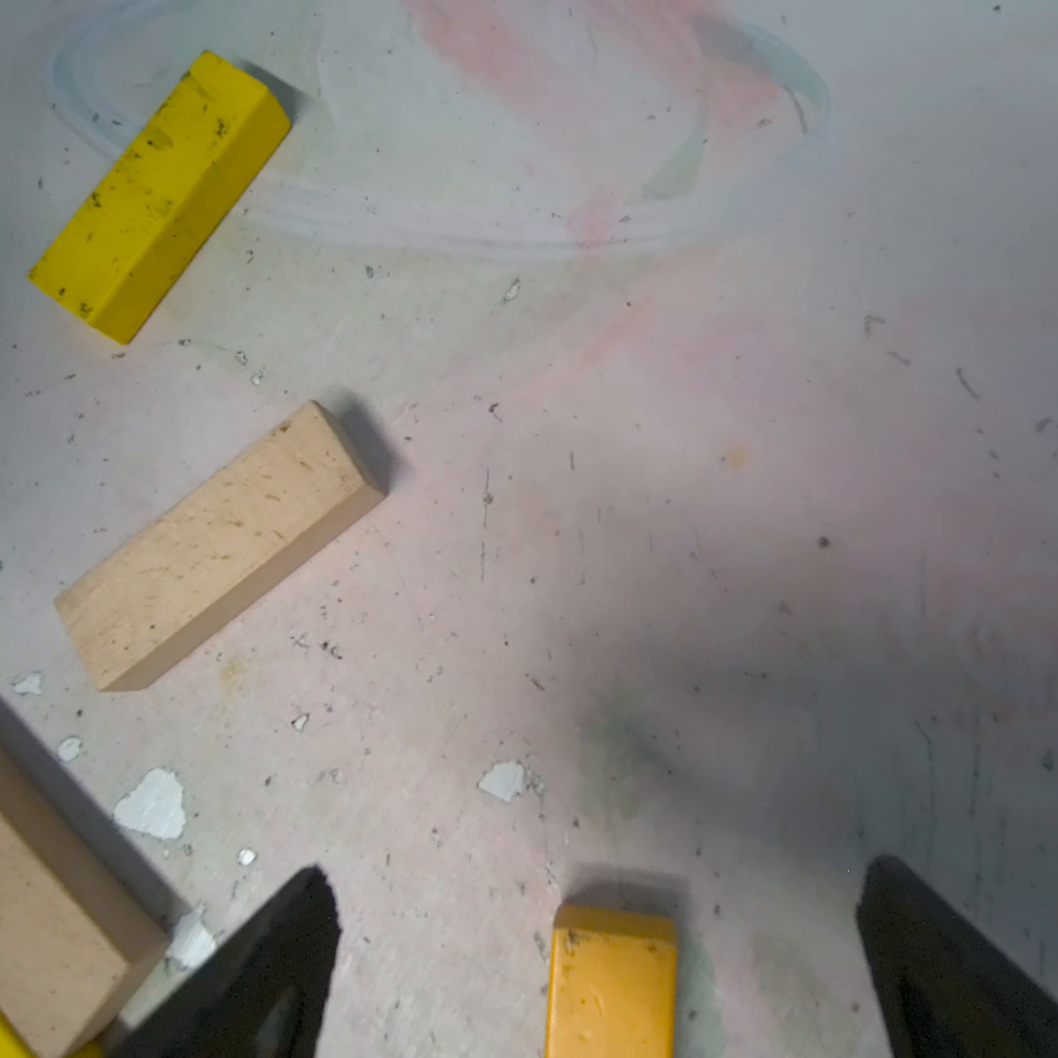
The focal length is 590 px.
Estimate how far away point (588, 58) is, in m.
0.20
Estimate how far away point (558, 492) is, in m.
0.18
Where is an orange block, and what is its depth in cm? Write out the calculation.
Position in the image: (613, 985)
Endpoints: (549, 980), (675, 986)
Span in pixels = √((675 - 549)² + (986 - 980)²) = 126 px
Real span ≈ 2.9 cm
Depth = focal length × real span / span in pixels = 590 × 2.9 / 126 = 13.6 cm
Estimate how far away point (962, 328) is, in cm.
17.7
